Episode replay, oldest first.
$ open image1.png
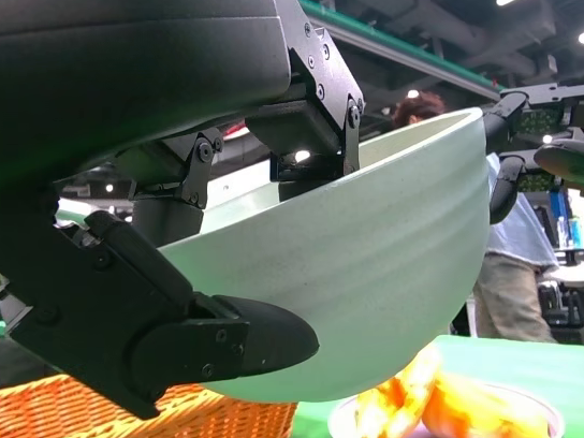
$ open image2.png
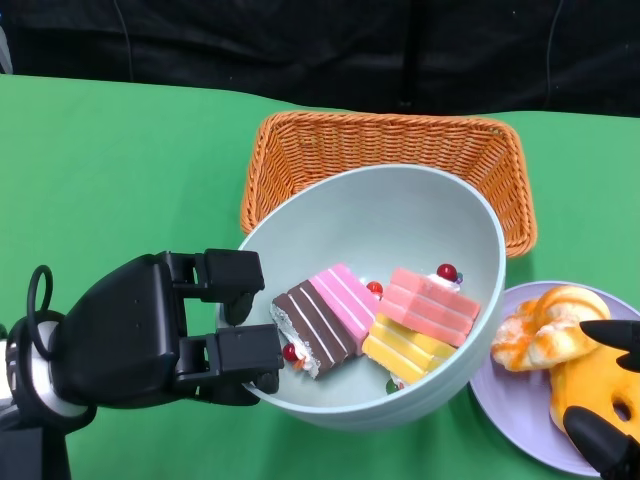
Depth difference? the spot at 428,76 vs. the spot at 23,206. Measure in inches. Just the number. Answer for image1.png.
192.6
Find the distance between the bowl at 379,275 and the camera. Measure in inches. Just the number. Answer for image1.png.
4.9
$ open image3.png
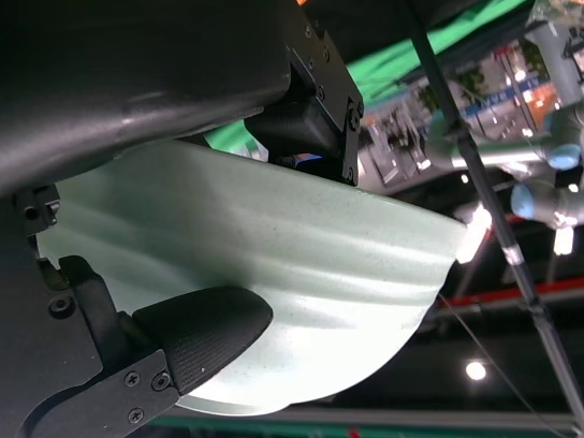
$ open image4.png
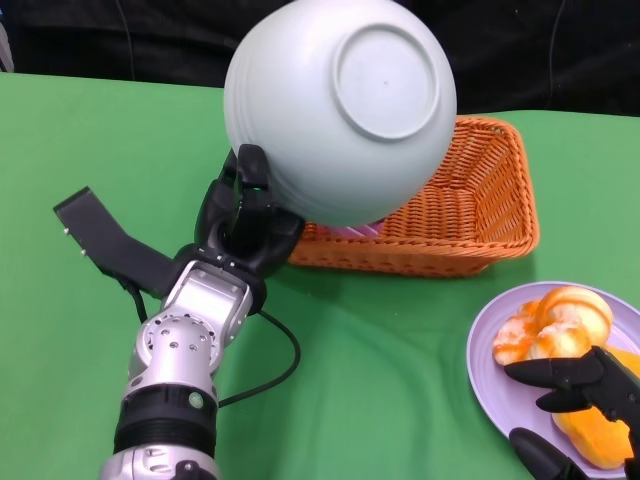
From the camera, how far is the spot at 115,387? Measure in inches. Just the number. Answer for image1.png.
3.0
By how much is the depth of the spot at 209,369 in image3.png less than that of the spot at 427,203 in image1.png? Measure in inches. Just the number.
1.5
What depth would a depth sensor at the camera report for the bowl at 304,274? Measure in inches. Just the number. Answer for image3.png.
4.4
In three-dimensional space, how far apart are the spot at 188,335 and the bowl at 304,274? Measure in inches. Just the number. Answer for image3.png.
1.5
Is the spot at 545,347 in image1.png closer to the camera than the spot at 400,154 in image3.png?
Yep
